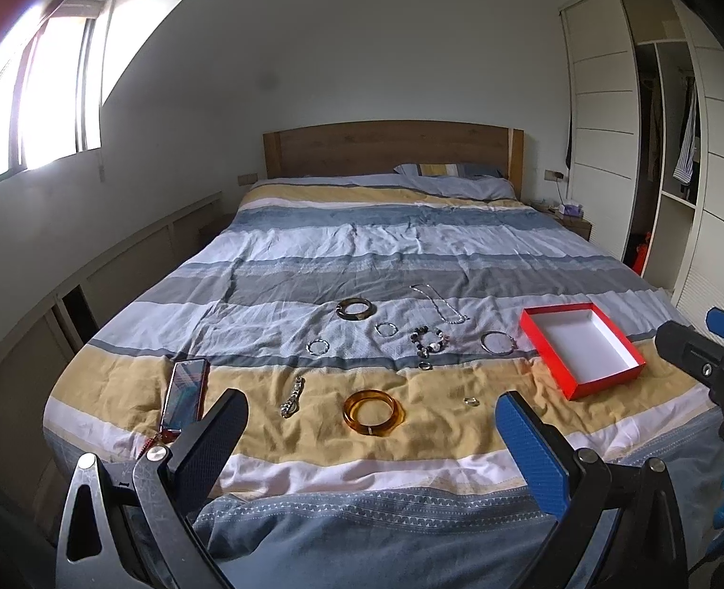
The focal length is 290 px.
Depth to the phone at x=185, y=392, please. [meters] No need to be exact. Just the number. 0.4
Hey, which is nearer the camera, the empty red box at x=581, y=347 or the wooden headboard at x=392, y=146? empty red box
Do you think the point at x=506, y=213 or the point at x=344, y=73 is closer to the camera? point at x=506, y=213
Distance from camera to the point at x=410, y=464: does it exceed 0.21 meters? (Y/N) Y.
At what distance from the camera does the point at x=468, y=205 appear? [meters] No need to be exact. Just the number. 1.5
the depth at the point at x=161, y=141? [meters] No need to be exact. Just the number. 1.3
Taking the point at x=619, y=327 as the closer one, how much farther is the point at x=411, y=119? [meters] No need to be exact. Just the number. 1.3
